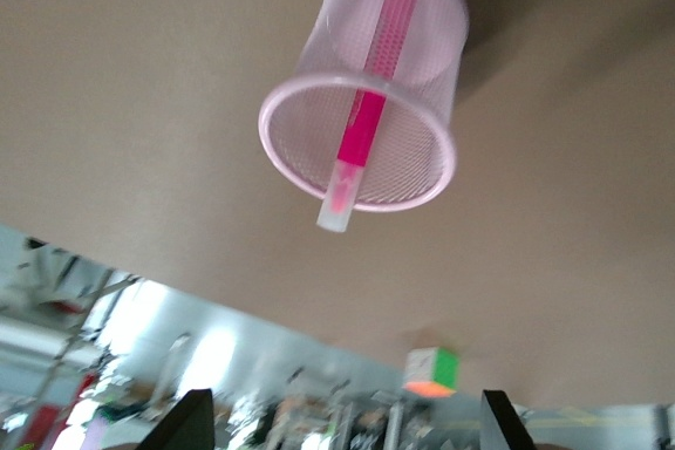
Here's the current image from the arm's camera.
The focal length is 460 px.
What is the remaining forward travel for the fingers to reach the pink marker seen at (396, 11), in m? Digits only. 0.041
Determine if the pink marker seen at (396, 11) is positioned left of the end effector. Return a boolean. false
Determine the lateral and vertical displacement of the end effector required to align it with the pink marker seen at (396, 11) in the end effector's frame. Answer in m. 0.018 to the right, then 0.151 up
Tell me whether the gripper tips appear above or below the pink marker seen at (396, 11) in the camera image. below
